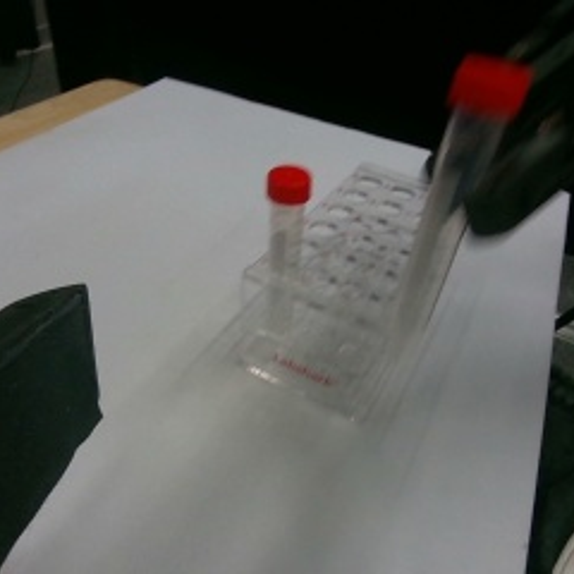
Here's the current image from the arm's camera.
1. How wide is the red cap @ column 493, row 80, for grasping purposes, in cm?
approx. 2.1 centimeters
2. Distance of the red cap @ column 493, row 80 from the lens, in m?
approx. 0.152 meters
